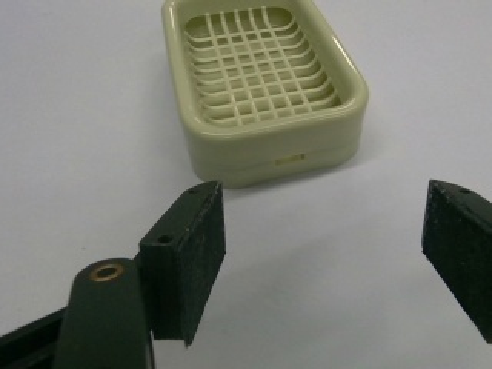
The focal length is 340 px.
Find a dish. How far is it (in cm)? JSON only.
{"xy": [262, 85], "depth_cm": 17.2}
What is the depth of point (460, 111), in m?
0.19
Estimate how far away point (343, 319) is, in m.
0.13
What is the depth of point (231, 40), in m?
0.19
